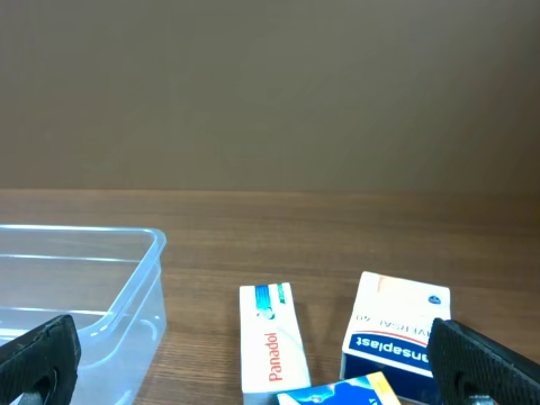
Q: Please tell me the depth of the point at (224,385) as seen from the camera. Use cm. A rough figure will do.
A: 30 cm
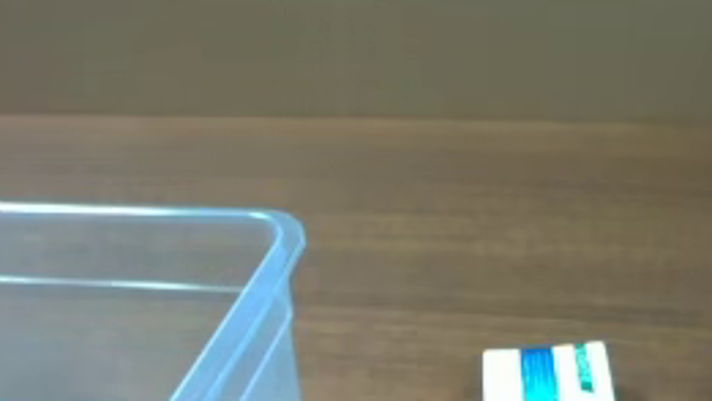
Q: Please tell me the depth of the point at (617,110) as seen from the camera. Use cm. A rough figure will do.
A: 61 cm
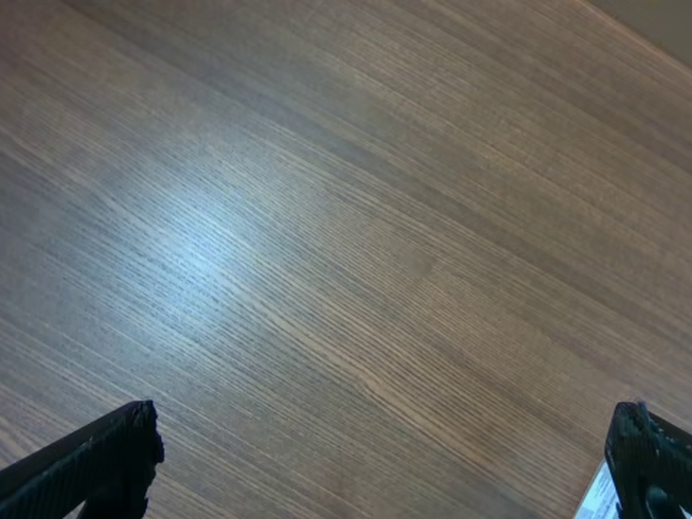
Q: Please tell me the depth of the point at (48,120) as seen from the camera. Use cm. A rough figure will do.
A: 33 cm
